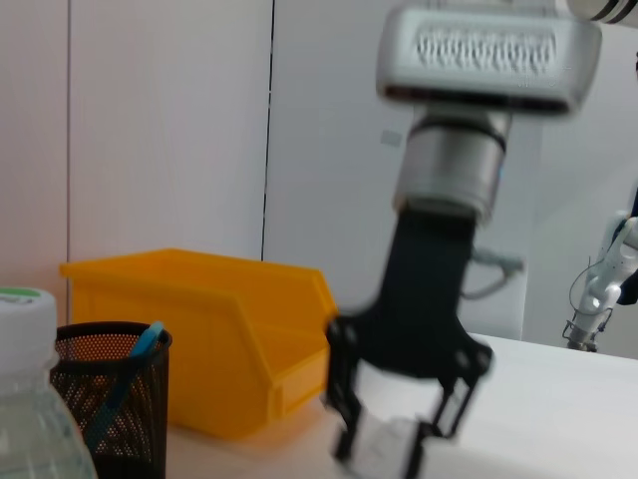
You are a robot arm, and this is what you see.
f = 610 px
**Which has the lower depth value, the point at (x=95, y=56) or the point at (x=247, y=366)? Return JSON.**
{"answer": "point at (x=247, y=366)"}

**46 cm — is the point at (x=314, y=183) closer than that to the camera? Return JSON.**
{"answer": false}

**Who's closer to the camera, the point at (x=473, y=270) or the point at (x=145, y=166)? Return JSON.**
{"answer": "point at (x=145, y=166)"}

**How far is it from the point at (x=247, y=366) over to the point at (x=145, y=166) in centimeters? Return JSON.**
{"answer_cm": 33.7}

